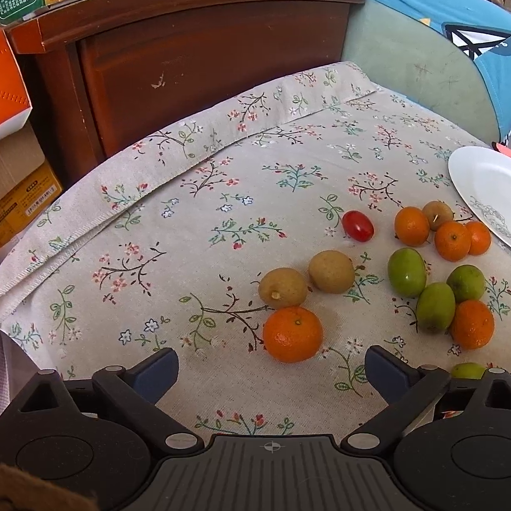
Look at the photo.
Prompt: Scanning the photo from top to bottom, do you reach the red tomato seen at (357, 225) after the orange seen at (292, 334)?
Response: No

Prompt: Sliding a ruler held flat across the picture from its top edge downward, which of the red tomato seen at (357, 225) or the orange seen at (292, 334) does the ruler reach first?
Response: The red tomato

